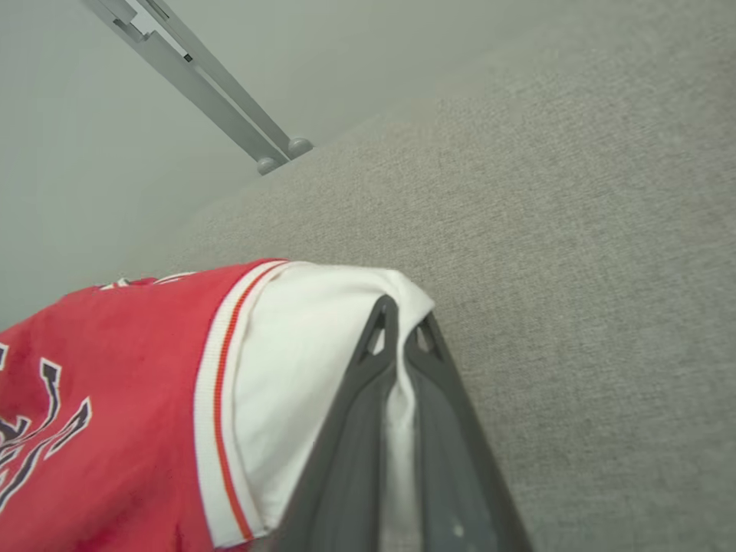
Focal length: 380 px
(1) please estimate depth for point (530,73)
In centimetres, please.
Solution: 23.0 cm
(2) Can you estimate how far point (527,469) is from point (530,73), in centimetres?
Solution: 22.5 cm
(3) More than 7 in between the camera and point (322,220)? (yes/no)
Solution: Yes
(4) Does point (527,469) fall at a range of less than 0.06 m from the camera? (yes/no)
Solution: No
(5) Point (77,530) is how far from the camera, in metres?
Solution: 0.134 m
